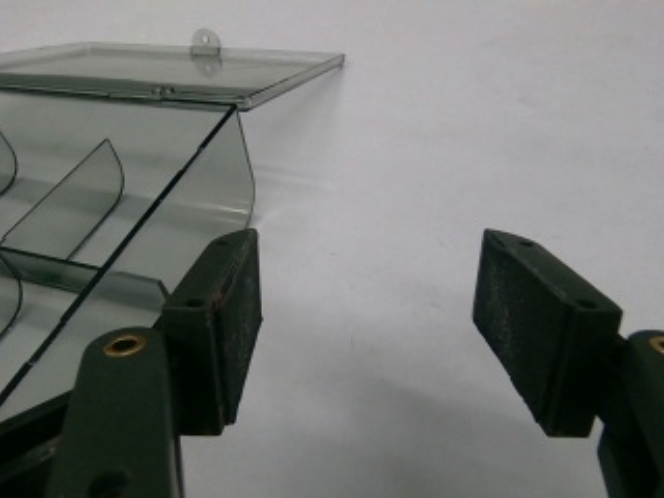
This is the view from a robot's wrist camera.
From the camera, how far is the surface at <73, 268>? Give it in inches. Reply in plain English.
The surface at <73, 268> is at a depth of 5.3 in.
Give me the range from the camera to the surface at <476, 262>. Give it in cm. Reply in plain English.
The range from the camera to the surface at <476, 262> is 15.4 cm.
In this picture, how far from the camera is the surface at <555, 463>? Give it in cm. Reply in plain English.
Looking through the camera, the surface at <555, 463> is about 11.0 cm away.
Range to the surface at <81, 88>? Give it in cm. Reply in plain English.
The estimated depth of the surface at <81, 88> from the camera is 16.8 cm.
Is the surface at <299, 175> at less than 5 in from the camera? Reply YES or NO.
NO
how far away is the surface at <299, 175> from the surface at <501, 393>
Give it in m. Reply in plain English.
A straight line from the surface at <501, 393> to the surface at <299, 175> would be 0.116 m long.
